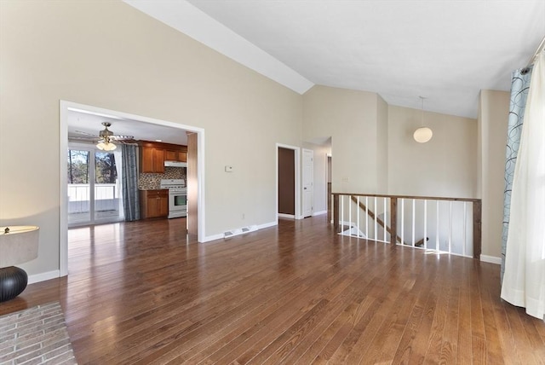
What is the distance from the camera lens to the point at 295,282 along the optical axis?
278 cm

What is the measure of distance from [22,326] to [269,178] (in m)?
4.70

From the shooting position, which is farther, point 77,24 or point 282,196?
point 282,196

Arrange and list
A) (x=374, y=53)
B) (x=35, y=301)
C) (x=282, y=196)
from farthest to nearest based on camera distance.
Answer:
(x=282, y=196) → (x=374, y=53) → (x=35, y=301)

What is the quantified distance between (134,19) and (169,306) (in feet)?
12.9

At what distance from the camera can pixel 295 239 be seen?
15.7 feet

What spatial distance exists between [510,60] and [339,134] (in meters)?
3.83

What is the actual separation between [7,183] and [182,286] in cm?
221

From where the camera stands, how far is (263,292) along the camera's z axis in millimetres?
2533

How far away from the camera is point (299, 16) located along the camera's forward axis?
3.19m

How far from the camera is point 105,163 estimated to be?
695 cm

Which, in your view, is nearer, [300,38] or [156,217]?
[300,38]

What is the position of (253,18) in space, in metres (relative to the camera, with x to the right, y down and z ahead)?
(-0.29, -2.46, 3.62)

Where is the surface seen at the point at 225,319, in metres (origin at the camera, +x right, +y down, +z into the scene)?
(-0.40, 1.16, 2.05)

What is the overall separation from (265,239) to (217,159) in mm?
1835

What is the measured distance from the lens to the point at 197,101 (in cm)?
443

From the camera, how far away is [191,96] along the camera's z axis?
4320mm

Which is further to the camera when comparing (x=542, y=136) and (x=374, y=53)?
(x=374, y=53)

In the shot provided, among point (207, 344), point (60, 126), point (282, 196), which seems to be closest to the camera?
point (207, 344)

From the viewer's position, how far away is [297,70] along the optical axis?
5.59 meters

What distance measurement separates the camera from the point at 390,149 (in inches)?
261

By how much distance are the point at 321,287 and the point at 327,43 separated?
135 inches

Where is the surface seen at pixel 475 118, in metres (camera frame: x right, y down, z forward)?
(4.64, -1.47, 5.51)
